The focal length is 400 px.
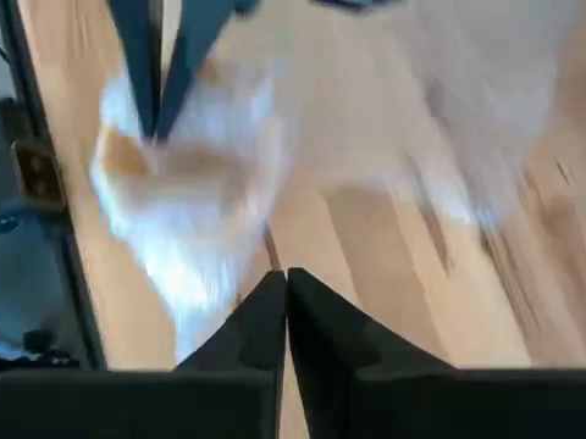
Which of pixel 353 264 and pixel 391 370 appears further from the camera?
pixel 353 264

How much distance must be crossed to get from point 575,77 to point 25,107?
1.309 feet

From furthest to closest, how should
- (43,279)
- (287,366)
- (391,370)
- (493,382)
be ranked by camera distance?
1. (43,279)
2. (287,366)
3. (391,370)
4. (493,382)

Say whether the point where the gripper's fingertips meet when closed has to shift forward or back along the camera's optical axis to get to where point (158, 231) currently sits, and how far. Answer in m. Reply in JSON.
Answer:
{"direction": "forward", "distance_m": 0.060}

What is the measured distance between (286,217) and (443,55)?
0.161 m

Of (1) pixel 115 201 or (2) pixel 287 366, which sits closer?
(1) pixel 115 201

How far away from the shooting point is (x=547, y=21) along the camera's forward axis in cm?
29.4

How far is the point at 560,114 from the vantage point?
0.946 ft

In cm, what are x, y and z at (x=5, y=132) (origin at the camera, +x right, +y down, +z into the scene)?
(-18.9, -5.8, 24.2)

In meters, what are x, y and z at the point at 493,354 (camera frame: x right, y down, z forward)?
(0.132, 0.089, 0.274)

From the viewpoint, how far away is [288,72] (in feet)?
0.959

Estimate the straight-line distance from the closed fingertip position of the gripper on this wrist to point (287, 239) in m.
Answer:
0.172

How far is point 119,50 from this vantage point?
11.58 inches

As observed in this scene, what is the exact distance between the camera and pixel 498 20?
29.5cm

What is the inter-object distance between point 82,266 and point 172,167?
0.510 feet

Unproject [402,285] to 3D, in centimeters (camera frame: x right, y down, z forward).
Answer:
(7.3, 4.5, 27.8)

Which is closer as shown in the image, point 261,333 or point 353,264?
point 261,333

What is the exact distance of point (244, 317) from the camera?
2.87 inches

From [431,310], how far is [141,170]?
0.209 m

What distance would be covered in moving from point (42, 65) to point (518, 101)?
0.355 m

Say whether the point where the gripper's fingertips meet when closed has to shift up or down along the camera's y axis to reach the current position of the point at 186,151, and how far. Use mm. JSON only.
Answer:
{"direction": "up", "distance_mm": 50}

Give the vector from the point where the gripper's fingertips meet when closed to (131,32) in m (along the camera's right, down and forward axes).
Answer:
(-0.065, -0.095, 0.044)

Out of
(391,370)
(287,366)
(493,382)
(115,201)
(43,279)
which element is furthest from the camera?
(43,279)

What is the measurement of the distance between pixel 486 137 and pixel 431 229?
75 mm

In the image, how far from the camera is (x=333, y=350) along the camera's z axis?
6.7cm

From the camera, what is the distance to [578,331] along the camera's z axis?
275mm

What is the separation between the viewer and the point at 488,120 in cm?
28.9
